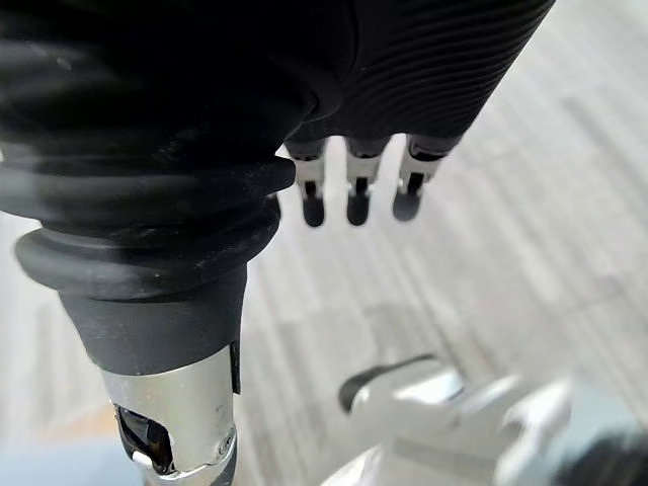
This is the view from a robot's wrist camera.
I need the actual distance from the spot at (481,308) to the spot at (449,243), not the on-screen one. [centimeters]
13.2 cm
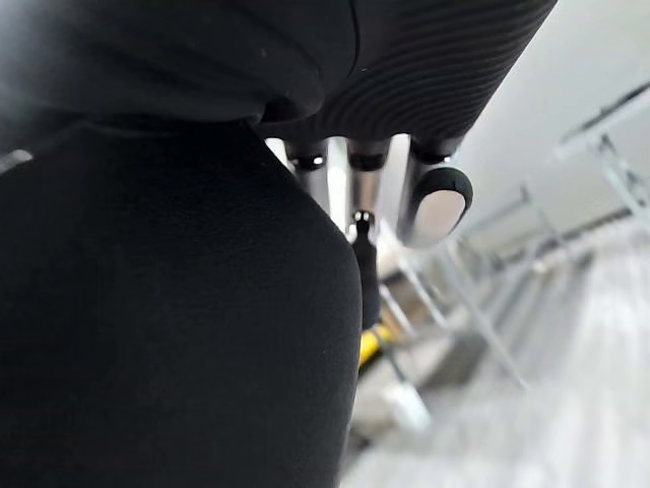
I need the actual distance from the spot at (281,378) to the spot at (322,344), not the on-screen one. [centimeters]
1.3 cm
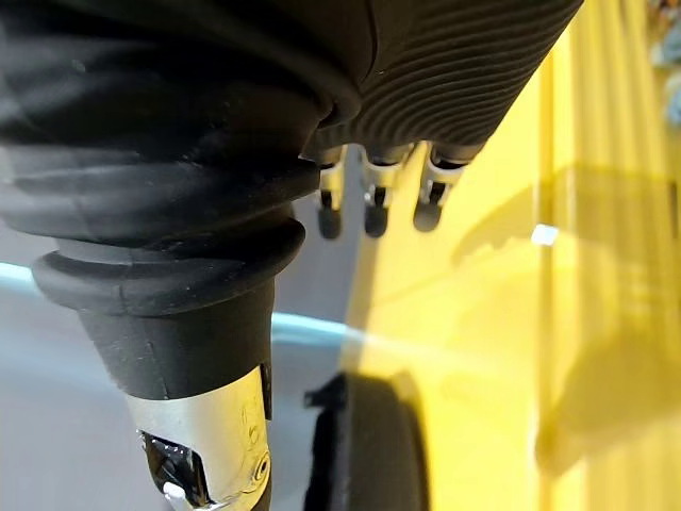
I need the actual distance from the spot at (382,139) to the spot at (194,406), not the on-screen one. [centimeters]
8.4 cm
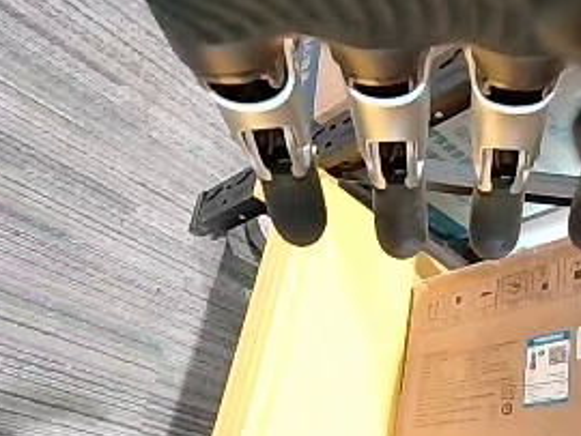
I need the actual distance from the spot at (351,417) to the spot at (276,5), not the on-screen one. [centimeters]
51.9 cm
